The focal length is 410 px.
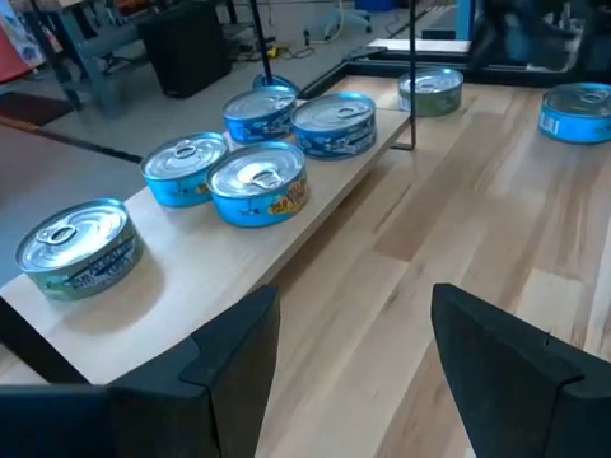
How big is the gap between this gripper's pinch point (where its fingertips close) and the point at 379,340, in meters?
0.193

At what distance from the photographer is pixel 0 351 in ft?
1.137

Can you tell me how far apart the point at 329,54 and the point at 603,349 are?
139.91 inches

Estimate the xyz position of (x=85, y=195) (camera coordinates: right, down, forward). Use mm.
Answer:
(-1199, -184, 2304)

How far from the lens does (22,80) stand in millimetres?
4262

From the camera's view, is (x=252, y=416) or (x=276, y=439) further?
(x=276, y=439)

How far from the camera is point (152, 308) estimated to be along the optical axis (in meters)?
0.292

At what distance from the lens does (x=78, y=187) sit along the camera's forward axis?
2.386 m

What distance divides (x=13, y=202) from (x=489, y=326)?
2.861 metres

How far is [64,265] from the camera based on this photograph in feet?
0.972

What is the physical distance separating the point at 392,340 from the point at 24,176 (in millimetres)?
2990

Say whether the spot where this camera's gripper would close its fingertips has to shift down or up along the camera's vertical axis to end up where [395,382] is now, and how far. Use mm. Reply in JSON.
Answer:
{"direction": "down", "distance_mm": 79}

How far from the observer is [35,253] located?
31.6 centimetres

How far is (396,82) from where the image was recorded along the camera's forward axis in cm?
64.5

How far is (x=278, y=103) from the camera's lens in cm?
45.5

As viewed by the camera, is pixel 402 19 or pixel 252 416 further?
pixel 402 19

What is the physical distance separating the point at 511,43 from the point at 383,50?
35.8 centimetres

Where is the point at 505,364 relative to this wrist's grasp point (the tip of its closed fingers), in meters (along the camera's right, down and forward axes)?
(0.020, 0.004, -0.038)

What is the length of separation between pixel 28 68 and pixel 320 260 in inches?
188.51

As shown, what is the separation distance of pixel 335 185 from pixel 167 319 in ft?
0.593

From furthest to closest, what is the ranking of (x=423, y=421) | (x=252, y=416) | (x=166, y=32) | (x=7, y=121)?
(x=7, y=121) > (x=166, y=32) > (x=423, y=421) > (x=252, y=416)

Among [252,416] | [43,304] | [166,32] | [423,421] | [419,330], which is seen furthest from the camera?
[166,32]

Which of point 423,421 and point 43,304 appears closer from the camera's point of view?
point 423,421

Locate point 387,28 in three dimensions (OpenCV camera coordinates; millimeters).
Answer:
(727, -1769, 3615)

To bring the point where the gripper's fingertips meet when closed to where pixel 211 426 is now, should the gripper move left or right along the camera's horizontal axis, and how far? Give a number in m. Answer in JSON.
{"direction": "left", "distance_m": 0.028}

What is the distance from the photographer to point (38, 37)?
311.4cm

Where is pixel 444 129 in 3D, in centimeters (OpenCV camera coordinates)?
(17.3, -12.4, 50.4)
